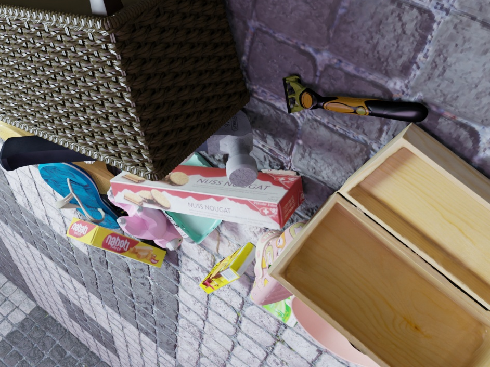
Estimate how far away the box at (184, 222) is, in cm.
75.8
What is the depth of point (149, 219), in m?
0.83
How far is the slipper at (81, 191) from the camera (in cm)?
96.9
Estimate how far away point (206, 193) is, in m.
0.64
